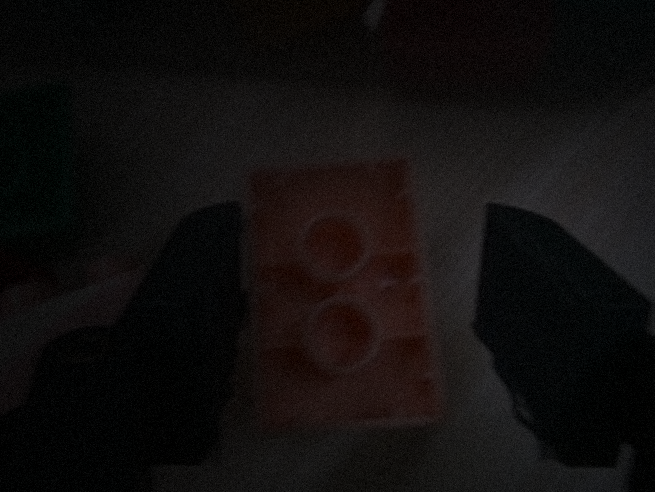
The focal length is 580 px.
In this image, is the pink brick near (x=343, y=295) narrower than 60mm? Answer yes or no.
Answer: Yes
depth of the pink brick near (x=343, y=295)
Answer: 93mm
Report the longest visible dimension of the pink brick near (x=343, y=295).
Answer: 42mm
